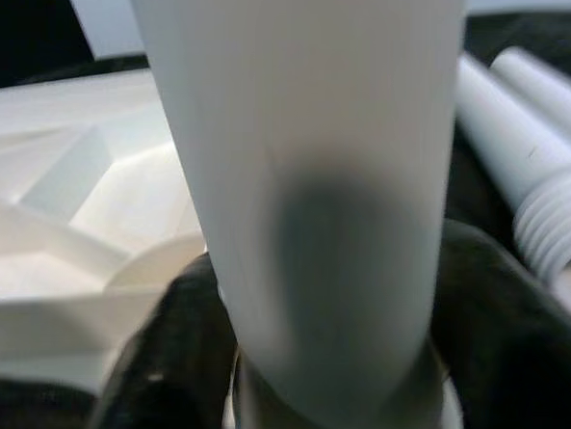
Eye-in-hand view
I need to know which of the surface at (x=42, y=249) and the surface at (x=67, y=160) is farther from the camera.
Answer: The surface at (x=67, y=160).
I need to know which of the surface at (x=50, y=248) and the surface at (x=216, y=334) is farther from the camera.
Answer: The surface at (x=50, y=248).
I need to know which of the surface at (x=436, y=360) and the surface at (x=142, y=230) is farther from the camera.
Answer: The surface at (x=142, y=230).
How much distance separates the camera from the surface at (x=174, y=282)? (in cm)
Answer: ~7.0 centimetres.
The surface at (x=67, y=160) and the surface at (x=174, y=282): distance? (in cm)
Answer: ~22.4 centimetres.
